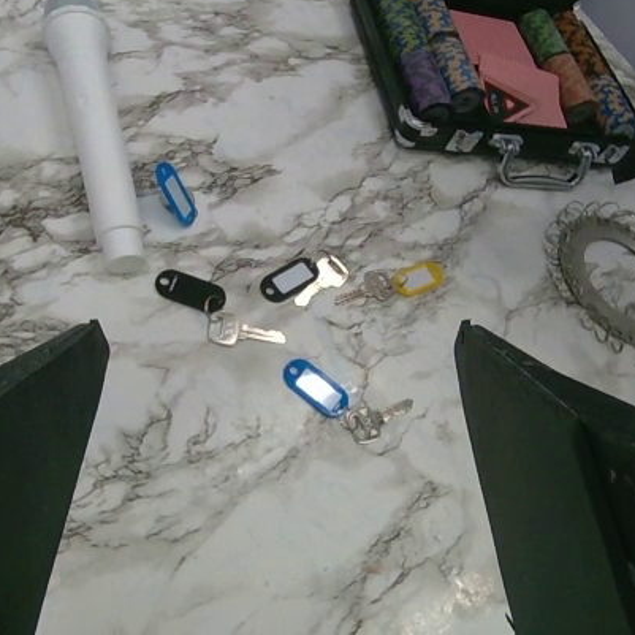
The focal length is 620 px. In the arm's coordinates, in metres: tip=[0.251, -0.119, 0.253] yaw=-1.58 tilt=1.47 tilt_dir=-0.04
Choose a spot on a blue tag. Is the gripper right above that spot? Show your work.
Blue tag: at (303, 374)
Spot straight below the gripper: (152, 529)
Offset right in the picture ≈ 0.084 m
Offset up in the picture ≈ 0.102 m
Picture right, in the arm's axes = (cos(yaw), sin(yaw)) = (cos(-1.58), sin(-1.58)) = (-0.009, -1.000)
Picture up, in the arm's axes = (-sin(yaw), cos(yaw)) = (1.000, -0.009)
Move = offset right · picture right + offset up · picture up = 0.084 · (-0.009, -1.000) + 0.102 · (1.000, -0.009) = (0.101, -0.085) m
Target = tip + move = (0.251, -0.119) + (0.101, -0.085) = (0.352, -0.204) m
Distance to move = √(0.101² + (-0.085)²) = 0.132 m
Lined up (within 0.02 m)? 0.132 ≥ 0.02, so no
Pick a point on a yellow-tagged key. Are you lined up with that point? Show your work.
Yellow-tagged key: at (422, 277)
Spot straight below the gripper: (152, 529)
Offset right in the picture ≈ 0.182 m
Offset up in the picture ≈ 0.197 m
Picture right, in the arm's axes = (cos(yaw), sin(yaw)) = (cos(-1.58), sin(-1.58)) = (-0.009, -1.000)
Picture up, in the arm's axes = (-sin(yaw), cos(yaw)) = (1.000, -0.009)
Move = offset right · picture right + offset up · picture up = 0.182 · (-0.009, -1.000) + 0.197 · (1.000, -0.009) = (0.195, -0.184) m
Target = tip + move = (0.251, -0.119) + (0.195, -0.184) = (0.446, -0.303) m
Distance to move = √(0.195² + (-0.184)²) = 0.268 m
Lined up (within 0.02 m)? 0.268 ≥ 0.02, so no
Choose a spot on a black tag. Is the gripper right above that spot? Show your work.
Black tag: at (193, 293)
Spot straight below the gripper: (152, 529)
Offset right in the picture ≈ 0.006 m
Offset up in the picture ≈ 0.147 m
Picture right, in the arm's axes = (cos(yaw), sin(yaw)) = (cos(-1.58), sin(-1.58)) = (-0.009, -1.000)
Picture up, in the arm's axes = (-sin(yaw), cos(yaw)) = (1.000, -0.009)
Move = offset right · picture right + offset up · picture up = 0.006 · (-0.009, -1.000) + 0.147 · (1.000, -0.009) = (0.147, -0.007) m
Target = tip + move = (0.251, -0.119) + (0.147, -0.007) = (0.398, -0.126) m
Distance to move = √(0.147² + (-0.007)²) = 0.147 m
Lined up (within 0.02 m)? 0.147 ≥ 0.02, so no
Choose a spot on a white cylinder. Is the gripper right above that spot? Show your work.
White cylinder: at (76, 34)
Spot straight below the gripper: (152, 529)
Offset right in the picture ≈ -0.106 m
Offset up in the picture ≈ 0.321 m
Picture right, in the arm's axes = (cos(yaw), sin(yaw)) = (cos(-1.58), sin(-1.58)) = (-0.009, -1.000)
Picture up, in the arm's axes = (-sin(yaw), cos(yaw)) = (1.000, -0.009)
Move = offset right · picture right + offset up · picture up = -0.106 · (-0.009, -1.000) + 0.321 · (1.000, -0.009) = (0.322, 0.103) m
Target = tip + move = (0.251, -0.119) + (0.322, 0.103) = (0.573, -0.016) m
Distance to move = √(0.322² + 0.103²) = 0.338 m
Lined up (within 0.02 m)? 0.338 ≥ 0.02, so no
